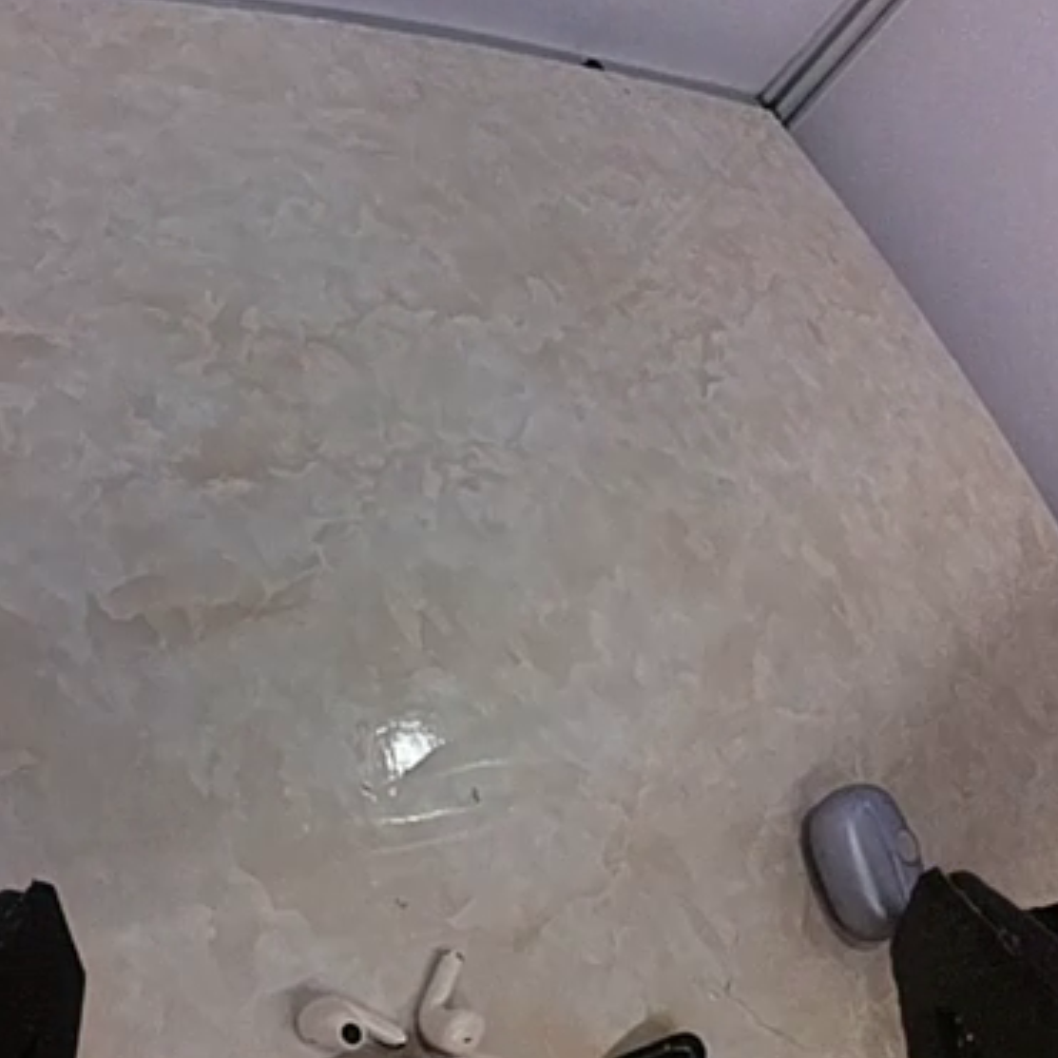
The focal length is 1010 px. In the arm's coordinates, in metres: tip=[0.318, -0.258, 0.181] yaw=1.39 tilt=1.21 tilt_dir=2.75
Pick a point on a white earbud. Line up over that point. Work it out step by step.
White earbud: pixel (332, 1022)
Where the gripper would land: (142, 1056)
Offset right in the image ≈ 0.047 m
Offset up in the image ≈ 0.015 m
Image right, in the arm's axes = (cos(yaw), sin(yaw)) = (cos(1.39), sin(1.39)) = (0.180, 0.984)
Image up, in the arm's axes = (-sin(yaw), cos(yaw)) = (-0.984, 0.180)
Move = offset right × image right + offset up × image up = 0.047 × (0.180, 0.984) + 0.015 × (-0.984, 0.180) = (-0.006, 0.049) m
Target = tip + move = (0.318, -0.258) + (-0.006, 0.049) = (0.312, -0.209) m
Length of the move = √((-0.006)² + 0.049²) = 0.049 m
Lined up before moving (within 0.02 m)? 0.049 ≥ 0.02, so no
